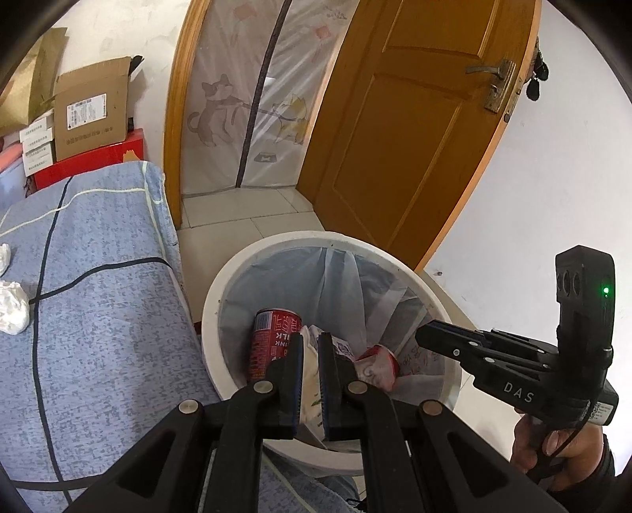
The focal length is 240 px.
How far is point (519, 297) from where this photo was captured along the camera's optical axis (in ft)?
2.39

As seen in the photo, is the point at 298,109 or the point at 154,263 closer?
the point at 154,263

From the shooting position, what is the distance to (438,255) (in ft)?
3.37

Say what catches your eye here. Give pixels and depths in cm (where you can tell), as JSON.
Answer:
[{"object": "cat-printed screen curtain", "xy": [245, 98], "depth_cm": 91.9}, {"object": "blue checked cloth", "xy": [98, 315]}, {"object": "open wooden door", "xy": [414, 138], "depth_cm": 64.2}, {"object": "white bin", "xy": [213, 307], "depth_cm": 17.3}]

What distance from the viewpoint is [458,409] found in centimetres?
69.2

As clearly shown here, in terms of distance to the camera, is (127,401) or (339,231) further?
(339,231)

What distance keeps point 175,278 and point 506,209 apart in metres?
1.06

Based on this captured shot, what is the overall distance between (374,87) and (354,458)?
1.14 metres

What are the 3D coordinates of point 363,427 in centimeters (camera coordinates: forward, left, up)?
(6.3, -1.6, -4.7)

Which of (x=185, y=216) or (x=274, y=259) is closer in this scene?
(x=274, y=259)

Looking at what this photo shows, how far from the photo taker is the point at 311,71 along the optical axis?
950mm

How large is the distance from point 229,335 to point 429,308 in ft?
0.69

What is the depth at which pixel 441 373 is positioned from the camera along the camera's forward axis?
199 mm

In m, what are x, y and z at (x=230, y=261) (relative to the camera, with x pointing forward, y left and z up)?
(0.210, 0.075, 0.013)

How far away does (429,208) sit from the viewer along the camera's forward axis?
2.063 ft

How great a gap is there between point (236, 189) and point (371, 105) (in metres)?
0.89

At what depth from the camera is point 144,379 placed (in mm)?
117

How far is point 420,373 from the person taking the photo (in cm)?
23.3
